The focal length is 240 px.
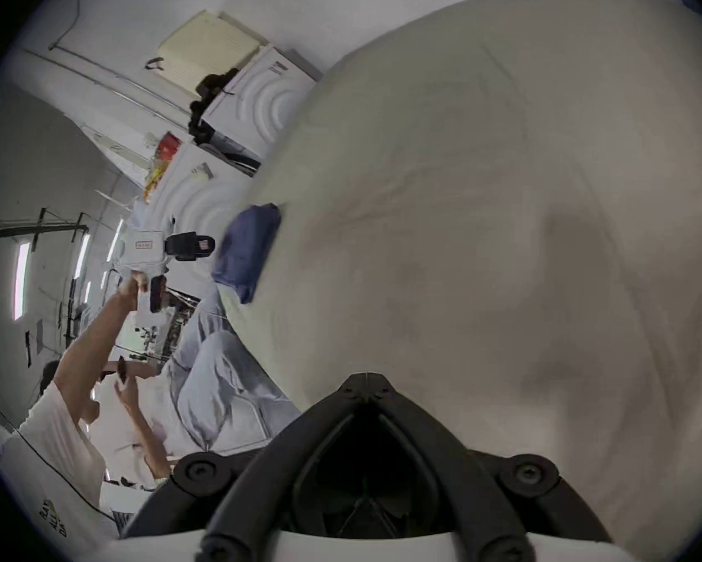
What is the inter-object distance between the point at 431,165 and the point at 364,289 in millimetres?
132

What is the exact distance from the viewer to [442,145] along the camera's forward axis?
194 mm

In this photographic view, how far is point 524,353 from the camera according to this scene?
104mm

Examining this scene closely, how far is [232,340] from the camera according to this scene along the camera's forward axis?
0.562m

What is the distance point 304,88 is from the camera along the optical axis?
36.86 inches

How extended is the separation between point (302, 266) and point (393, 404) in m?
0.244

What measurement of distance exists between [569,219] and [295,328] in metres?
0.278

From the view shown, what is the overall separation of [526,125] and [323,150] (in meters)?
0.346

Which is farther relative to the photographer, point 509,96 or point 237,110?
point 237,110

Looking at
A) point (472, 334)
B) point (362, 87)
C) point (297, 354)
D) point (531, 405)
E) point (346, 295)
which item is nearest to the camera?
point (531, 405)

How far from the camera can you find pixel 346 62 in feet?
2.259

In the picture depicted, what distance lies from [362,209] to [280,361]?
20.6 cm

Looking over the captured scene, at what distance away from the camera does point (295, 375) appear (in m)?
0.248

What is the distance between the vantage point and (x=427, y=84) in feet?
0.801

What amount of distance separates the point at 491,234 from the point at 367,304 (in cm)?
11.4

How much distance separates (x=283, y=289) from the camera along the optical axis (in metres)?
0.319

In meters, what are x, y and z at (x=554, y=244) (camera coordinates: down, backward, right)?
(-0.021, -0.106, 0.121)

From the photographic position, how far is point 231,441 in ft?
1.801

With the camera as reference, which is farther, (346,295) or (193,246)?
(193,246)

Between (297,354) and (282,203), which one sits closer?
(297,354)

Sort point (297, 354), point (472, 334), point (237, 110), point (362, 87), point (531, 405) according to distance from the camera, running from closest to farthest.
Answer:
point (531, 405), point (472, 334), point (297, 354), point (362, 87), point (237, 110)

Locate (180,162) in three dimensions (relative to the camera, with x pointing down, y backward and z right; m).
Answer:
(-0.452, -0.711, -0.685)

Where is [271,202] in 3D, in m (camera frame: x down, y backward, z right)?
(-0.174, -0.498, -0.179)
